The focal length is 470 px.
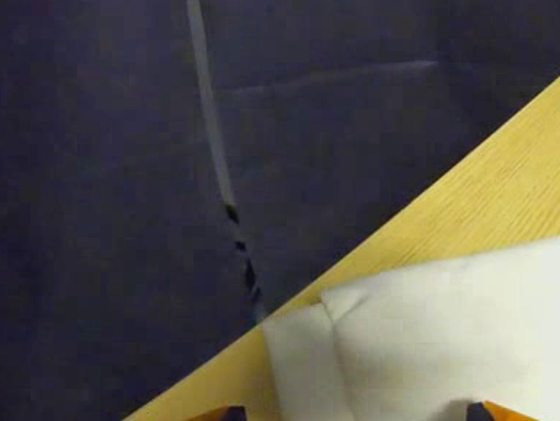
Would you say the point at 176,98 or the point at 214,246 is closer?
the point at 176,98

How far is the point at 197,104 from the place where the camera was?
48.0 centimetres

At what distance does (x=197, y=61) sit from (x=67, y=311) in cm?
39.2

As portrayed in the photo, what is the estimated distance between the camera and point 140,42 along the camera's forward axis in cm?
42.3

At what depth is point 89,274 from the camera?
547mm

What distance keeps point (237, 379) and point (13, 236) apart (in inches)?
16.43

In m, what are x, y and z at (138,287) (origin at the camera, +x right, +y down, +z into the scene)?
(-0.187, 0.113, 0.583)

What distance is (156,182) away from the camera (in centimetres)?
51.5

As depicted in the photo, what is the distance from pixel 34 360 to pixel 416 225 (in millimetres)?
598

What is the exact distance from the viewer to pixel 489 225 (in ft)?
0.756

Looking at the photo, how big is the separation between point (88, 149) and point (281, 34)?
0.809 feet

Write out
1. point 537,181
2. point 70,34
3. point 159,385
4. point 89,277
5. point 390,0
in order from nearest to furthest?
point 537,181, point 70,34, point 390,0, point 89,277, point 159,385

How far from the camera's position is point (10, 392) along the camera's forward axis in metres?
0.551

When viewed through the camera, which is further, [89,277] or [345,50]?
[89,277]

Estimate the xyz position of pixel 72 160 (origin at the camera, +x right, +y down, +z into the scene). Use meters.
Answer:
(-0.227, -0.058, 0.465)

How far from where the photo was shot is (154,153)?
49.6cm

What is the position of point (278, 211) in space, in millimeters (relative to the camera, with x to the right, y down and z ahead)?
(-2, 2, 590)

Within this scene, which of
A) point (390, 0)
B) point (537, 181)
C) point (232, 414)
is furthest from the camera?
point (390, 0)

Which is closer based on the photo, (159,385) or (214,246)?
(214,246)

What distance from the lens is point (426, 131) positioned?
1.913 ft

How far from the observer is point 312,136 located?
1.769 ft

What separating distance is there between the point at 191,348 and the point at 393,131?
18.39 inches

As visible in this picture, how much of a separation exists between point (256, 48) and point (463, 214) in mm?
322
